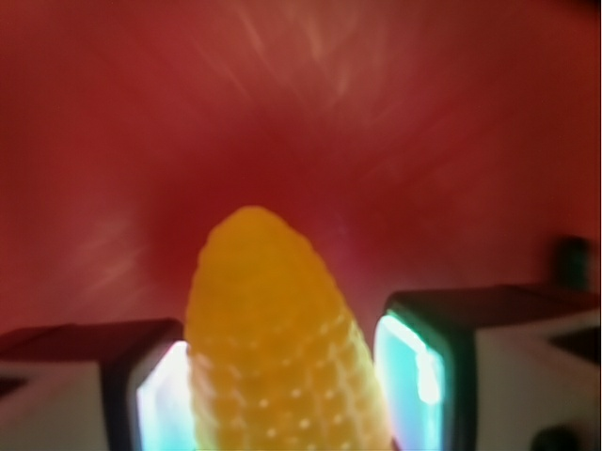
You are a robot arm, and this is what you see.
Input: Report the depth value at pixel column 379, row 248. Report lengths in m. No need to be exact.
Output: 0.08 m.
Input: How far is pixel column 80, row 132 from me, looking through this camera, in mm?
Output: 67 mm.
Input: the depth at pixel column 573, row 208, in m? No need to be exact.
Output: 0.07 m.
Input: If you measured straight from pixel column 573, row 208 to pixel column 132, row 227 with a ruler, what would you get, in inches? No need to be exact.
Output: 4 in.
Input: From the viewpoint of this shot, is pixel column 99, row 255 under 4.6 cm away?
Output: No.
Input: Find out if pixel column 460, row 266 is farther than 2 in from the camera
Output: Yes.
